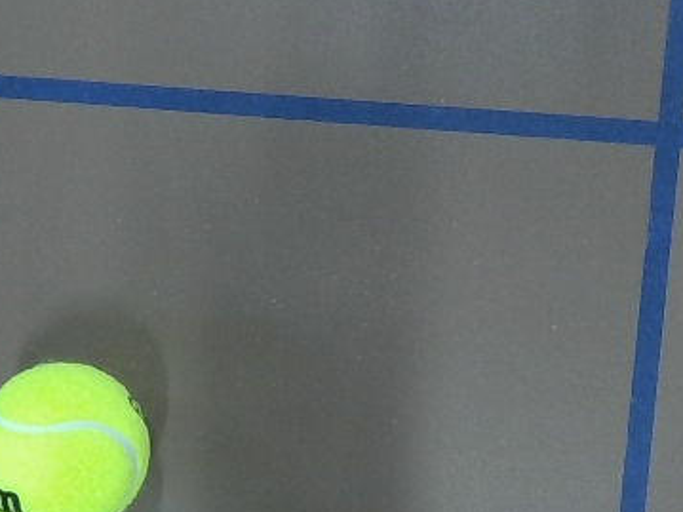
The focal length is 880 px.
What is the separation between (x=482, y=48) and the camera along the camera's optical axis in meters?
0.367

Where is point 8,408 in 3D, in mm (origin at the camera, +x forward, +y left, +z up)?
(331, 124, -57)

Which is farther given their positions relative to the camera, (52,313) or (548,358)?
(52,313)

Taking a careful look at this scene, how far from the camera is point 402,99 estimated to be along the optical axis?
0.371 meters

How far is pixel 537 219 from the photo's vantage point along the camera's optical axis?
0.363 meters

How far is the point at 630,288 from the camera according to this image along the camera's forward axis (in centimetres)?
35.7

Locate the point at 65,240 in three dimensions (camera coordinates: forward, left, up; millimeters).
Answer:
(389, 121, 7)

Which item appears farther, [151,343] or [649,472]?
[151,343]

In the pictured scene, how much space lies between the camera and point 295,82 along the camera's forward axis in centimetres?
37.7

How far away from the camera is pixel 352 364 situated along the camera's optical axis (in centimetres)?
37.1

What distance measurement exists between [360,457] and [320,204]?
109mm

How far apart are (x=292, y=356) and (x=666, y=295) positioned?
158 millimetres

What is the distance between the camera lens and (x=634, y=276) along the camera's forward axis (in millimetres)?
357

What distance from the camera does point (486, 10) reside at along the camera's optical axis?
367 millimetres

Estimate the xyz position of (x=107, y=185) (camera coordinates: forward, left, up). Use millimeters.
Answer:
(387, 102, 31)

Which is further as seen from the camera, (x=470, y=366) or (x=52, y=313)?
(x=52, y=313)

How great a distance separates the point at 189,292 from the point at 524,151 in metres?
0.154

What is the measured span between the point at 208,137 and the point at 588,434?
0.204 metres

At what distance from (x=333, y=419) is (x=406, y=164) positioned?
11.2 cm

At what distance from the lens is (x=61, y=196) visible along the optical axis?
0.389m

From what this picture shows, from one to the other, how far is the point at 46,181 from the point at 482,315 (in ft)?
0.651
